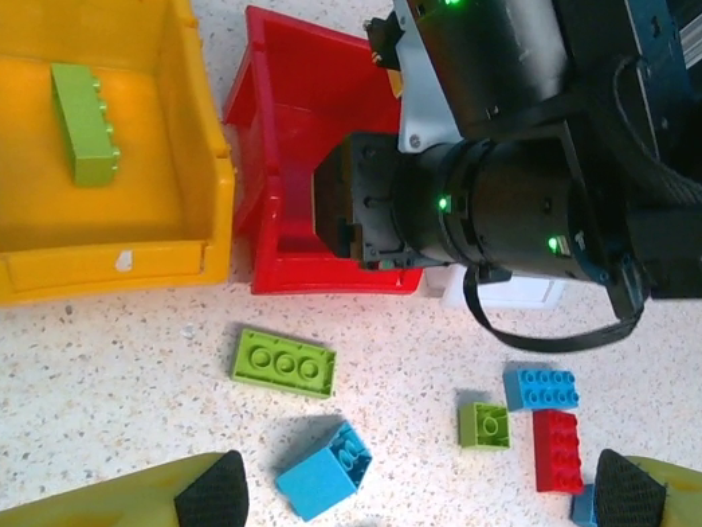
Operator: The length of the green lego at (82, 123) is what? Roughly is fine.
Robot: approx. 0.07 m
Operator: At what distance from the camera does the green lego at (82, 123) appear? Roughly is fine.
Robot: approx. 0.30 m
